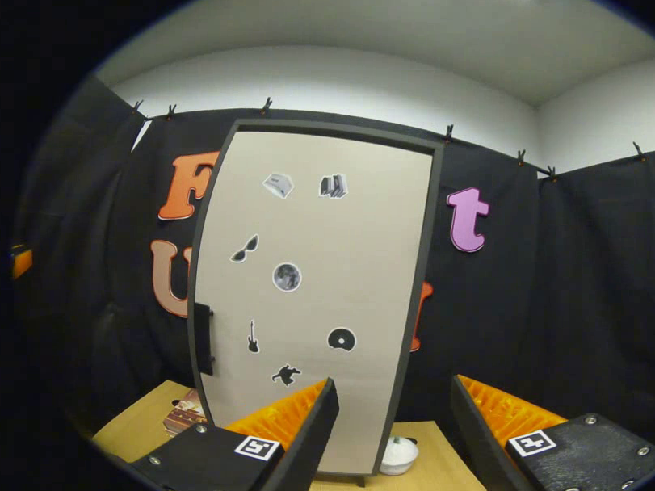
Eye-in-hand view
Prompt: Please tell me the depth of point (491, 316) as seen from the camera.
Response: 36.1 in

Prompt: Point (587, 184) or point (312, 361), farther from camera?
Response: Point (587, 184)

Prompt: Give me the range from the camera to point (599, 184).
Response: 23.2 in

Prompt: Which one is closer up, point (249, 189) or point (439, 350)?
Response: Point (249, 189)

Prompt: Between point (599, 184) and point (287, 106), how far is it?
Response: 65.0 in

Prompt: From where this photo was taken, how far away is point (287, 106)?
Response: 50.9 in

